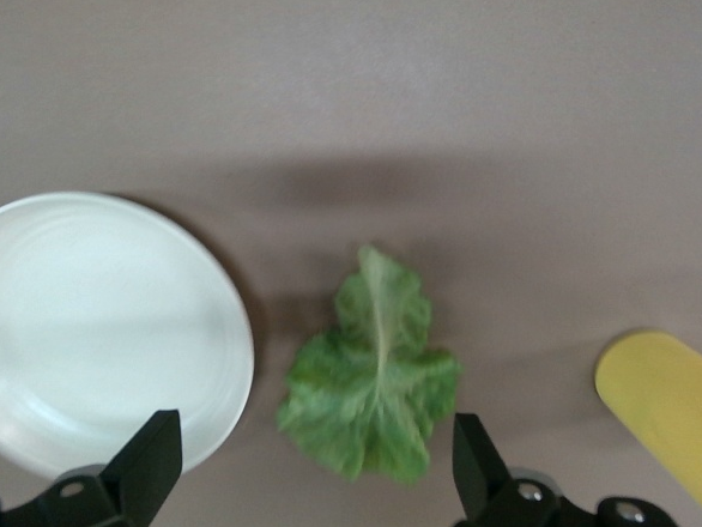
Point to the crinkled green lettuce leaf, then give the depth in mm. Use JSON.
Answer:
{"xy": [371, 374], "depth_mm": 303}

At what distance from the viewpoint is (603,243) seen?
0.294 m

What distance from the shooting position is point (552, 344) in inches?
12.35

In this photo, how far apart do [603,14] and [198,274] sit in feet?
0.928

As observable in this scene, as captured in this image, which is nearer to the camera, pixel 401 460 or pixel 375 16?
pixel 375 16

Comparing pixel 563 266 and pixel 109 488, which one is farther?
pixel 563 266

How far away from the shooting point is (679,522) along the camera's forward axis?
35.5 cm

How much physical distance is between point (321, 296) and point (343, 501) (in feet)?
0.540

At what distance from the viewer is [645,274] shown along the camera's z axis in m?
0.300

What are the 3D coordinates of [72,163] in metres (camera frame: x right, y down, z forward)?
(-0.170, -0.061, 0.281)

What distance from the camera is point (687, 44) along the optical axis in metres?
0.262

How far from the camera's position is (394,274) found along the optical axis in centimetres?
28.1

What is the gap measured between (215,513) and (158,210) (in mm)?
232

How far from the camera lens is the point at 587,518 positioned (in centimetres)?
10.4

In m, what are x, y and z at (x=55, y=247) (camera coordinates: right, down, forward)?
(-0.184, -0.010, 0.288)

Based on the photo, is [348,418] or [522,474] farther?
[522,474]

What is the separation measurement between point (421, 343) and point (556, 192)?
0.416 ft

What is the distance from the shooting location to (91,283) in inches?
11.68
